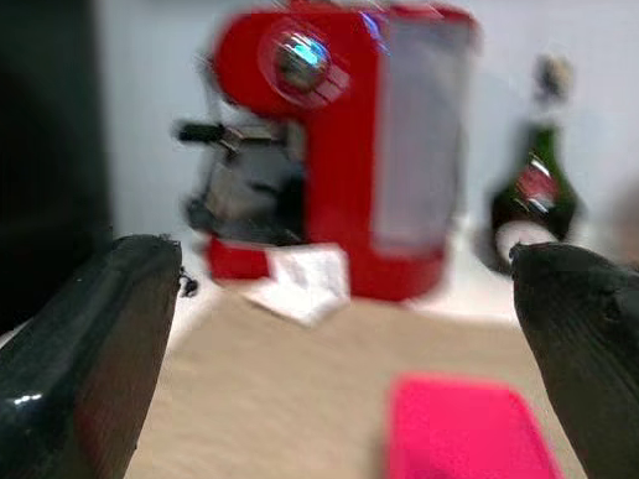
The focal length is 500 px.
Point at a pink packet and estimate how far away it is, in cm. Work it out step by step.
Pixel: (472, 448)
Edge pixels: (388, 441), (544, 441)
Span in the image = 544 - 388 = 156 px
Real span ≈ 6.3 cm
Depth = focal length · real span / span in the image = 500 · 6.3 / 156 = 20.2 cm
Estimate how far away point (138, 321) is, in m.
0.076
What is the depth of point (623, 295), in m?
0.069
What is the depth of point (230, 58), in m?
0.476
